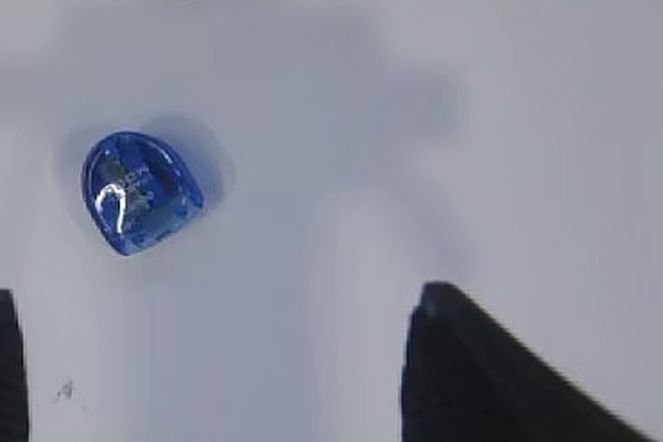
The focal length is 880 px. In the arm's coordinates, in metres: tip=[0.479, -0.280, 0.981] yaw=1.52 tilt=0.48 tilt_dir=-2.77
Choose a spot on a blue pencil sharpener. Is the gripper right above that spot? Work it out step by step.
Blue pencil sharpener: pixel (138, 188)
Where the gripper would land: (309, 203)
Offset right in the image: about -0.057 m
Offset up in the image: about 0.005 m
Image right, in the arm's axes = (cos(yaw), sin(yaw)) = (cos(1.52), sin(1.52)) = (0.051, 0.999)
Image up, in the arm's axes = (-sin(yaw), cos(yaw)) = (-0.999, 0.051)
Move = offset right * image right + offset up * image up = -0.057 * (0.051, 0.999) + 0.005 * (-0.999, 0.051) = (-0.008, -0.057) m
Goal = tip + move = (0.479, -0.280) + (-0.008, -0.057) = (0.471, -0.337) m
Length of the move = sqrt((-0.008)^2 + (-0.057)^2) = 0.058 m
Lined up (within 0.02 m)? 0.058 >= 0.02, so no
